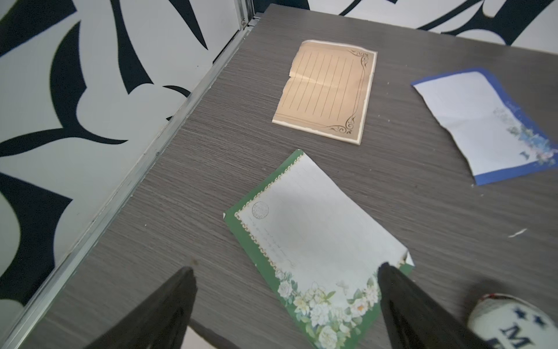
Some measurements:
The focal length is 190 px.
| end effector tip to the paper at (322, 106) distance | 0.247 meters |
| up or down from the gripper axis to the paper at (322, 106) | up |
